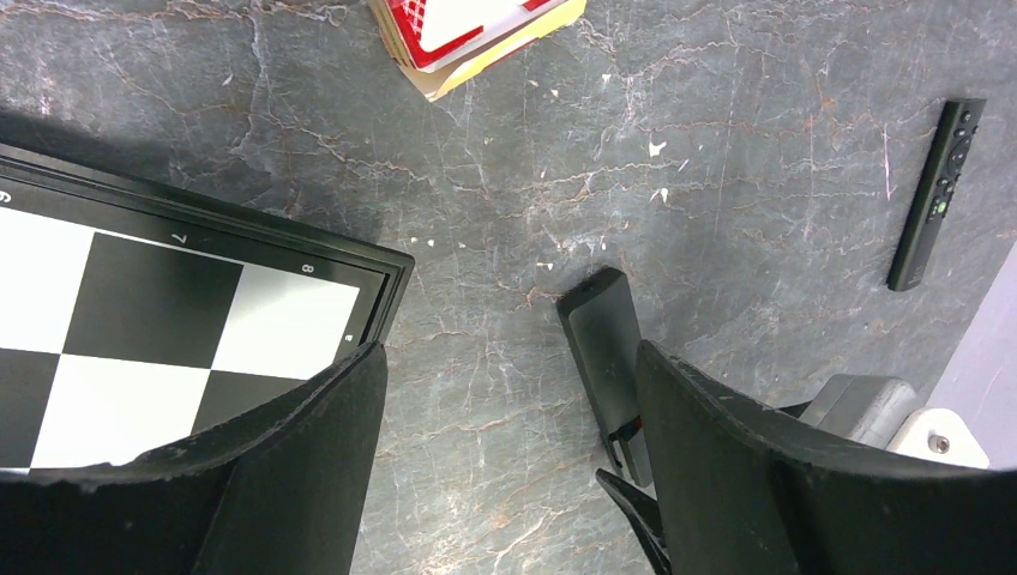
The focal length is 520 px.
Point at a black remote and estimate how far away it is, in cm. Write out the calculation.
Position in the image: (962, 110)
Edges: (903, 290), (966, 100)
Span in pixels = sqrt((966 - 903)^2 + (290 - 100)^2) = 200 px
Actual span: about 15.1 cm
Depth = focal length * actual span / span in pixels = 520 * 15.1 / 200 = 39.3 cm
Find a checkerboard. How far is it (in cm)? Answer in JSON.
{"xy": [160, 334], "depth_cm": 14.6}
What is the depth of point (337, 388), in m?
0.107
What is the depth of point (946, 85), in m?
0.364
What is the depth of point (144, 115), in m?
0.142
